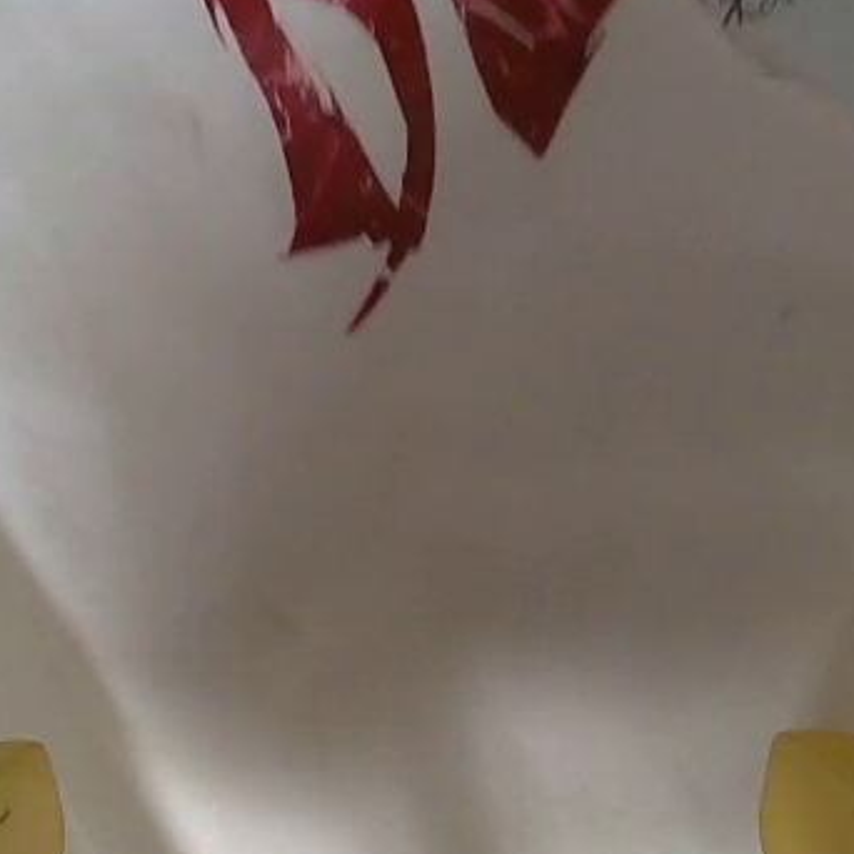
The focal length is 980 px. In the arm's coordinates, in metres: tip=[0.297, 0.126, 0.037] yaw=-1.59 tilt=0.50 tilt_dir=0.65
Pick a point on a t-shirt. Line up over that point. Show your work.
T-shirt: at (393, 565)
Going straight down, the gripper lands at: (476, 696)
Error right in the image ~ -0.010 m
Error up in the image ~ 0.016 m
Image right, in the arm's axes = (cos(yaw), sin(yaw)) = (cos(-1.59), sin(-1.59)) = (-0.019, -1.000)
Image up, in the arm's axes = (-sin(yaw), cos(yaw)) = (1.000, -0.019)
Move = error right * image right + error up * image up = -0.010 * (-0.019, -1.000) + 0.016 * (1.000, -0.019) = (0.016, 0.010) m
Goal = tip + move = (0.297, 0.126) + (0.016, 0.010) = (0.313, 0.136) m
Distance to move = sqrt(0.016**2 + 0.010**2) = 0.019 m
Lined up to begin with (within 0.02 m)? 0.019 < 0.02, so yes
